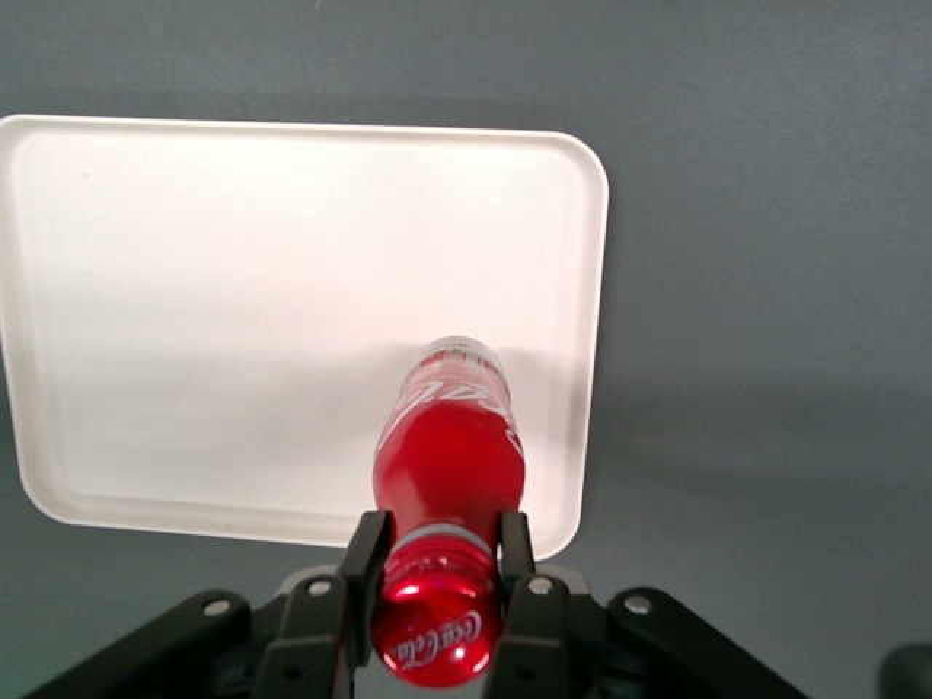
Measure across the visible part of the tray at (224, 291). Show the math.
True span ≈ 26.8 cm
Edge pixels: (288, 541), (305, 126)
Span in pixels = √((305 − 288)² + (541 − 126)²) = 415 px
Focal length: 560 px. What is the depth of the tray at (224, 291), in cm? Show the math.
Distance = focal length × true span / span in pixels = 560 × 26.8 / 415 = 36.2 cm
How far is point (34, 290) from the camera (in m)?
0.36
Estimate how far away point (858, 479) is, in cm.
35.7
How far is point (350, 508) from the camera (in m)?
0.38
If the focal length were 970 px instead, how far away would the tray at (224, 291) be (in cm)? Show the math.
Distance = focal length × true span / span in pixels = 970 × 26.8 / 415 = 62.6 cm
